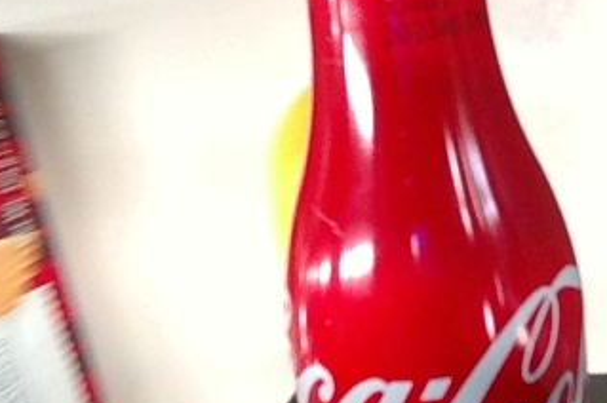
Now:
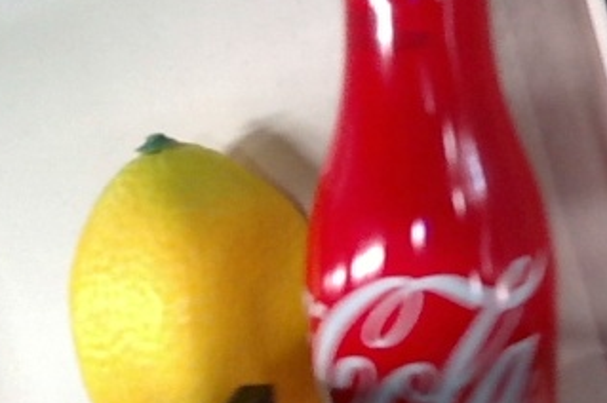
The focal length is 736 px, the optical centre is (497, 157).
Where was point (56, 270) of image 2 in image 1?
[210, 173]
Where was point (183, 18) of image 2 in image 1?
out of view
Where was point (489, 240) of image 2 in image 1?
moved
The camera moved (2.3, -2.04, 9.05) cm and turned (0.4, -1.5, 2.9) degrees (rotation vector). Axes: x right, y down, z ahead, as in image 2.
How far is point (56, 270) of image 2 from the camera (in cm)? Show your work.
In image 1: (210, 173)
Lens distortion: small
With the camera's turn undone = (210, 173) rotated by (-0.4, 1.5, -2.9) degrees = (233, 192)
Shift in x = 233 − 56 = 177 px
Pixels from centre = 233 − 497 = -264 px
Depth = (focal length × move right − pixels from centre × move ahead) ÷ shift = (736 × 2.3 − (-264) × 9.05) ÷ 177 = (1692.8 − (-2389.2)) ÷ 177 = 4082 ÷ 177 = 23.1 cm
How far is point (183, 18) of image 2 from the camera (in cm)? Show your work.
In image 1: out of view, so can't triangulate
Estimated depth ≈ 19.2 cm
